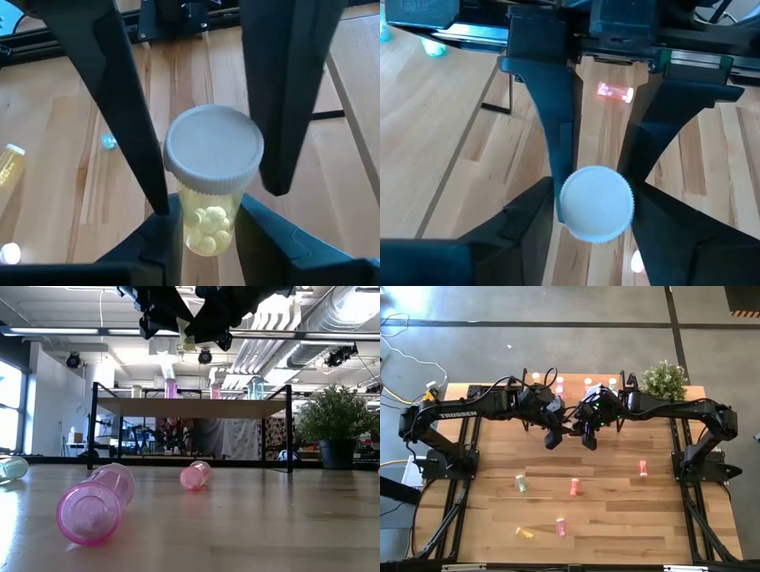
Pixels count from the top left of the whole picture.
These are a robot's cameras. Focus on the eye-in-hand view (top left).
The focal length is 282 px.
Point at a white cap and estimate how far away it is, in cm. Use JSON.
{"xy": [213, 149], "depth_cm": 7.5}
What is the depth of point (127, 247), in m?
0.065
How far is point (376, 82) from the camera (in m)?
0.213
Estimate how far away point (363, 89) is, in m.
0.212
